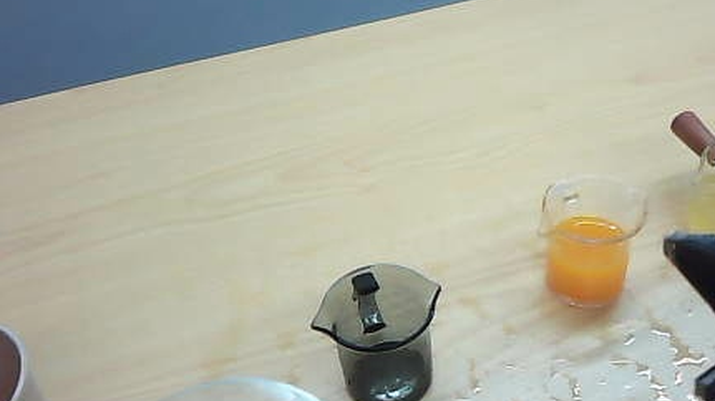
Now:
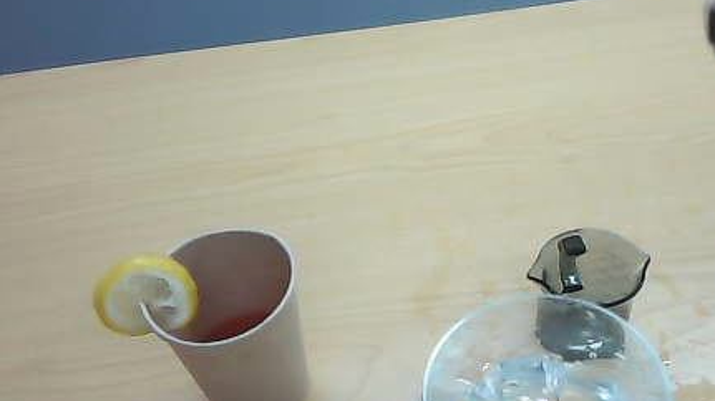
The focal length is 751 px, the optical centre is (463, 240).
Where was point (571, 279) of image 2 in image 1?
[372, 317]
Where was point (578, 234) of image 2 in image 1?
[368, 271]
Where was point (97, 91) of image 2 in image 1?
out of view
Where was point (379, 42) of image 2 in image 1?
[160, 85]
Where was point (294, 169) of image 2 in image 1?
[63, 238]
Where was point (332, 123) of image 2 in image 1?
[108, 180]
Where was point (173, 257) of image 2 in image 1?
out of view
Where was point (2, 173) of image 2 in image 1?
out of view
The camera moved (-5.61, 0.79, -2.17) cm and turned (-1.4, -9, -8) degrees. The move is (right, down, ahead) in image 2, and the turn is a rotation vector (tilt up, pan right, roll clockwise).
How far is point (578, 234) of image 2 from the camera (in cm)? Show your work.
Match in image 1: (368, 271)
Lens distortion: small
With the camera's turn undone = (368, 271) rotated by (1.4, 9, 8) degrees = (484, 247)
Parallax in x = 484 - 578 = -94 px
Pixels from centre = 484 - 463 = 21 px
Depth = (focal length * move right - pixels from centre * move ahead) / parallax = (751 * (-5.61) - 21 * (-2.17)) / (-94) = (-4213.11 - (-45.57)) / (-94) = -4167.54 / (-94) = 44.3 cm
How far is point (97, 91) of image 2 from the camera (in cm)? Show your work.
Match in image 1: out of view, so can't triangulate
Depth: about 66.1 cm
